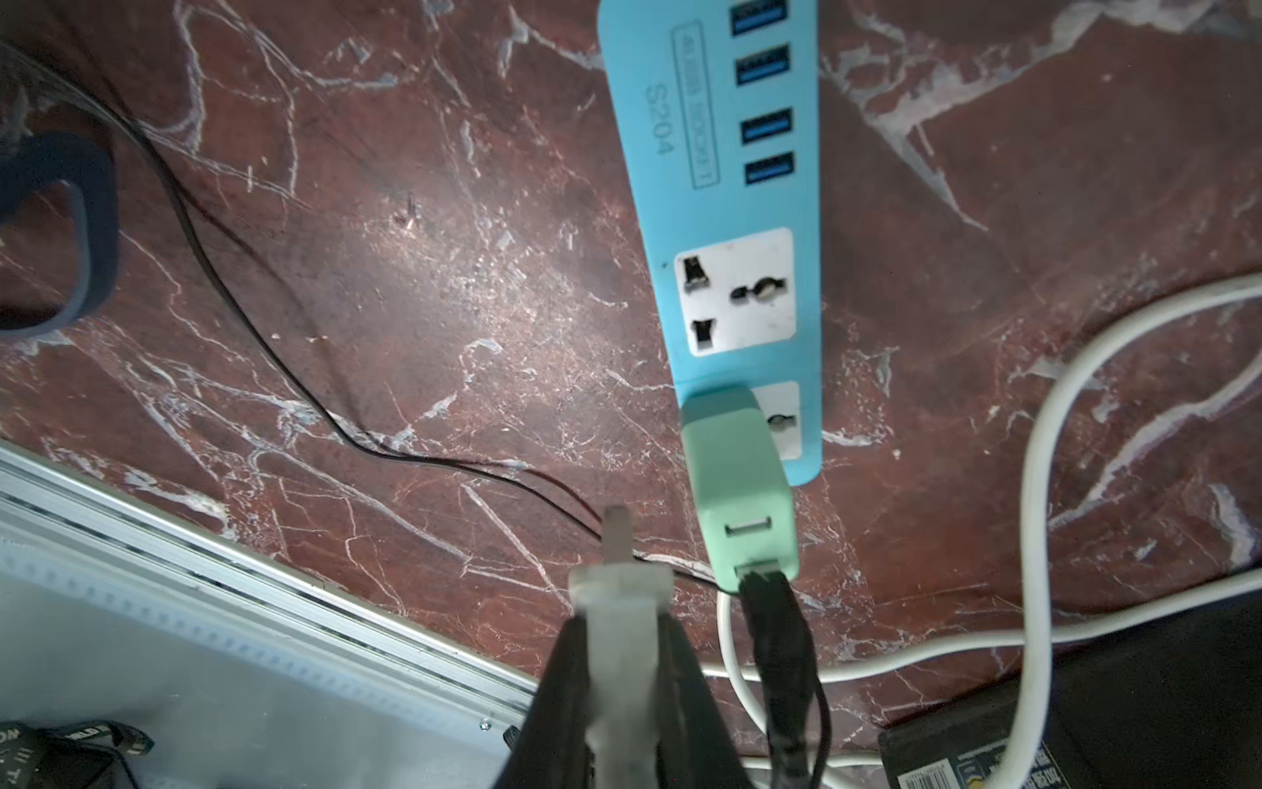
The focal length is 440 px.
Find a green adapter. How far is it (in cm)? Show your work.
Position in the image: (743, 494)
Opposite edges: (694, 499), (786, 478)
Span in the image = √((786 - 694)² + (499 - 478)²) = 94 px
Real span ≈ 2.5 cm
Depth = focal length · real span / span in the image = 440 · 2.5 / 94 = 11.7 cm
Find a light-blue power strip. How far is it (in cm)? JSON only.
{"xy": [712, 67], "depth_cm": 10.6}
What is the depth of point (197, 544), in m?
0.270
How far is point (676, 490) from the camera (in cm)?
22.6
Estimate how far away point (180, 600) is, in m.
0.296
